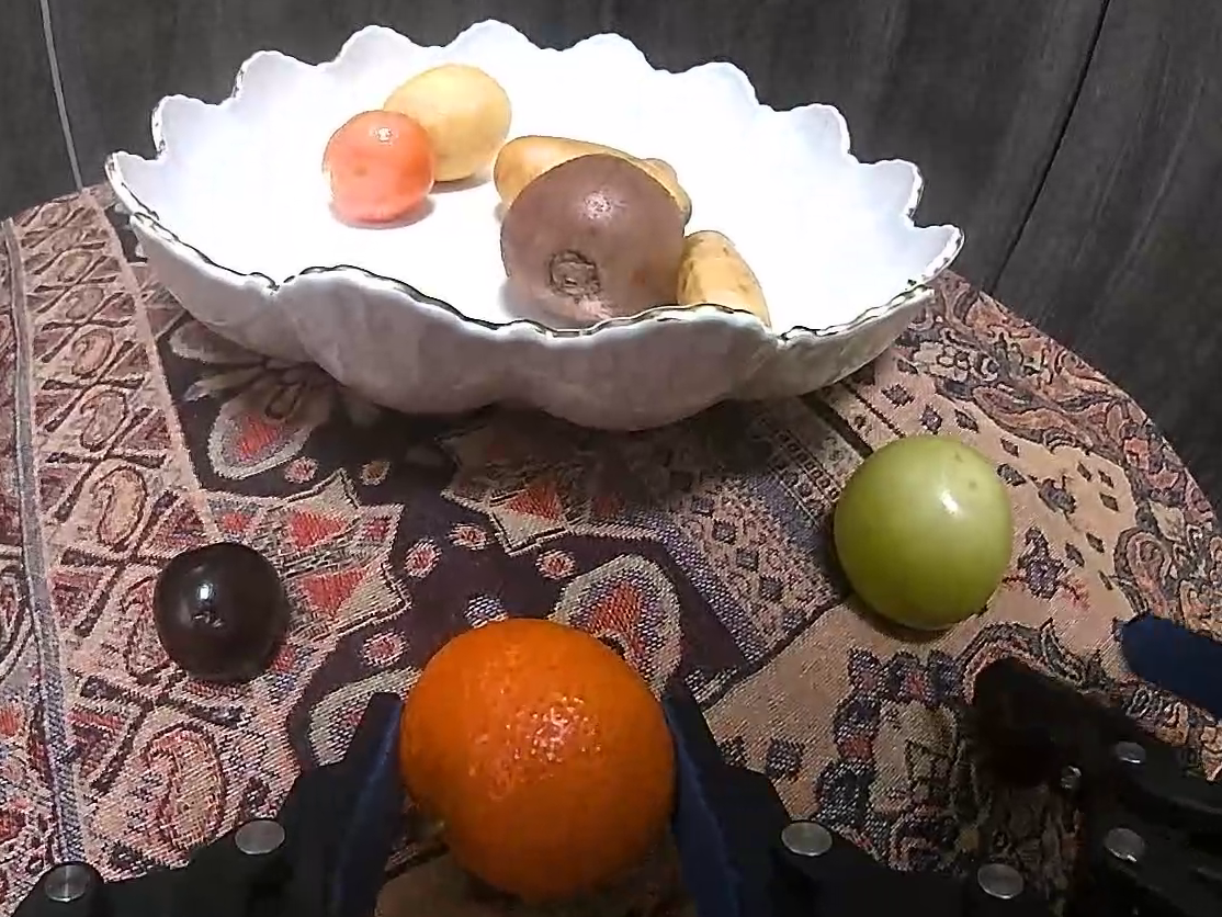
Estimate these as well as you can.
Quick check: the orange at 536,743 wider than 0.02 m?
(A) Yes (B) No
A
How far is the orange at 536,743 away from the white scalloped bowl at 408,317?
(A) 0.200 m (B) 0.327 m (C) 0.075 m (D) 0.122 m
C
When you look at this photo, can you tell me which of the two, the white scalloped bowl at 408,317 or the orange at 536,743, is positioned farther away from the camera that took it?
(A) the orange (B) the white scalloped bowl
B
